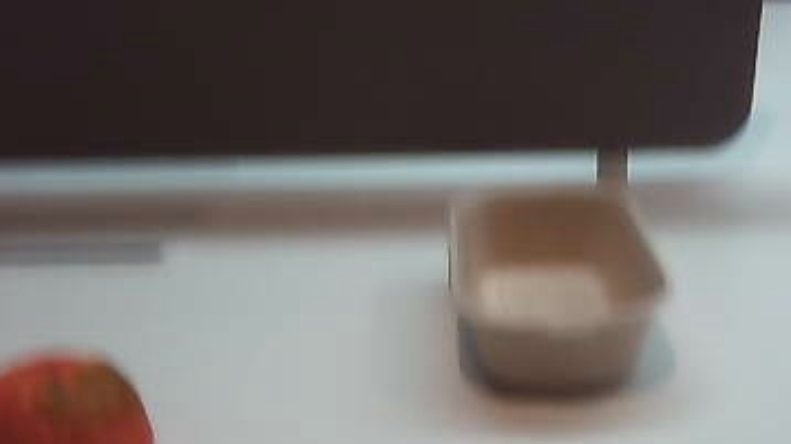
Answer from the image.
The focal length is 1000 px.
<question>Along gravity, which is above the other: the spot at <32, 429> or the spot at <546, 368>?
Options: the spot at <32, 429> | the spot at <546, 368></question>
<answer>the spot at <32, 429></answer>
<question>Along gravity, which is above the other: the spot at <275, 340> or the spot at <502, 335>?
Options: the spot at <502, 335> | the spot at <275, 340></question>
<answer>the spot at <502, 335></answer>
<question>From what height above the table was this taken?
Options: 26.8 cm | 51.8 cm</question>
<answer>26.8 cm</answer>
